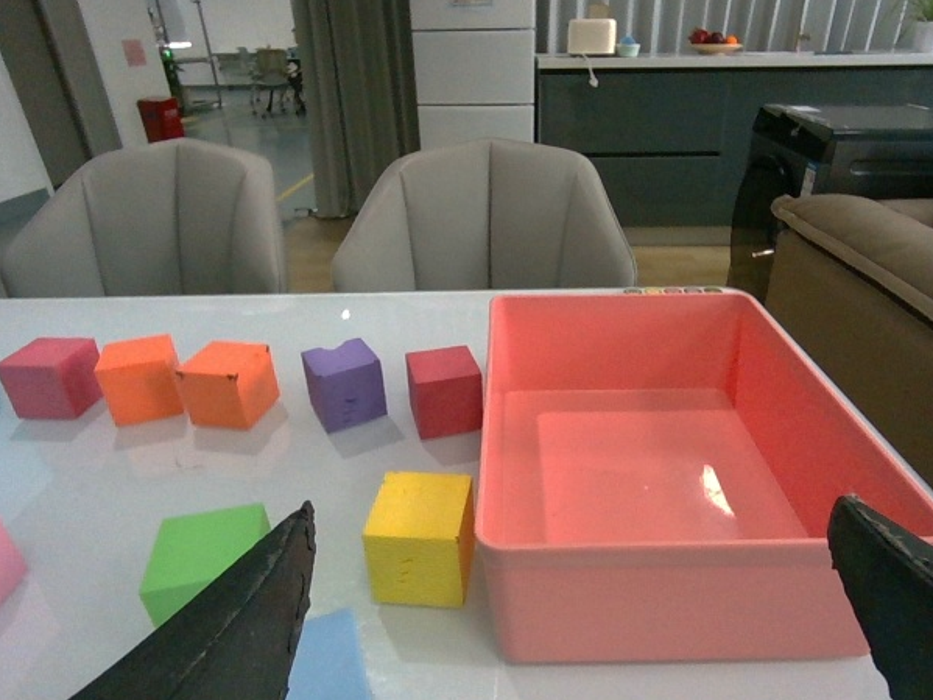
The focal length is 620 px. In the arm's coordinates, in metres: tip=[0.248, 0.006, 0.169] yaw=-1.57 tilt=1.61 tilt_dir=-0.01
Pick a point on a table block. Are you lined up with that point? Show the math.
Table block: pixel (195, 546)
Going straight down, the gripper lands: below the image
Gap right in the image: about -0.193 m
Gap up in the image: about 0.201 m
Image right, in the arm's axes = (cos(yaw), sin(yaw)) = (cos(-1.57), sin(-1.57)) = (0.001, -1.000)
Image up, in the arm's axes = (-sin(yaw), cos(yaw)) = (1.000, 0.001)
Move = gap right * image right + gap up * image up = -0.193 * (0.001, -1.000) + 0.201 * (1.000, 0.001) = (0.201, 0.193) m
New position = tip + move = (0.248, 0.006) + (0.201, 0.193) = (0.449, 0.199) m
Length of the move = sqrt(0.201^2 + 0.193^2) = 0.279 m
Lined up (within 0.02 m)? 0.279 >= 0.02, so no
